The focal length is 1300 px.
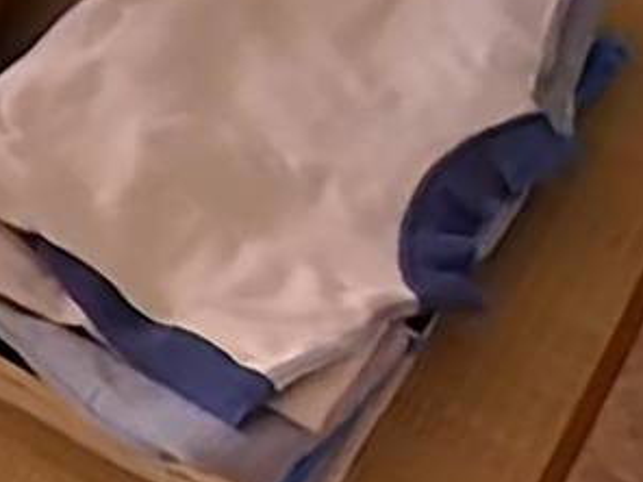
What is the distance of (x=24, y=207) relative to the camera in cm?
51.4

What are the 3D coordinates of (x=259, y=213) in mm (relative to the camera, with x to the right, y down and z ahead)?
(-27, -11, 548)

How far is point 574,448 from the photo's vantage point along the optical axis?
552 mm

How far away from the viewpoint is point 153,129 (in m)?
0.56

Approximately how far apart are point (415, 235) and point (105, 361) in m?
0.15

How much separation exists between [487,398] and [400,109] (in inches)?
5.37

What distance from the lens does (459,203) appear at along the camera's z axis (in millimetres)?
569

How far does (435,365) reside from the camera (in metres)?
0.58

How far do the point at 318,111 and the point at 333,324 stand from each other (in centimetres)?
12.7

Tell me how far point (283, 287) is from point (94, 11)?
0.18 m

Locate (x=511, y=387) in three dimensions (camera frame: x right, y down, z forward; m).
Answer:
(0.083, 0.065, 0.577)

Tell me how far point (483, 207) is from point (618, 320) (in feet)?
0.28

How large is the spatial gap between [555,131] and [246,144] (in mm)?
152

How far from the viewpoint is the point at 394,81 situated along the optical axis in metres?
0.61

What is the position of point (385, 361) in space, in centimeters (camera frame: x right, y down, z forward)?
(2.5, 4.9, 52.5)

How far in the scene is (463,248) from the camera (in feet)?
1.84

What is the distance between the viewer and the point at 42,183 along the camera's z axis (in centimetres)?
52.1

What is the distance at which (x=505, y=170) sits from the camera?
59.8 centimetres
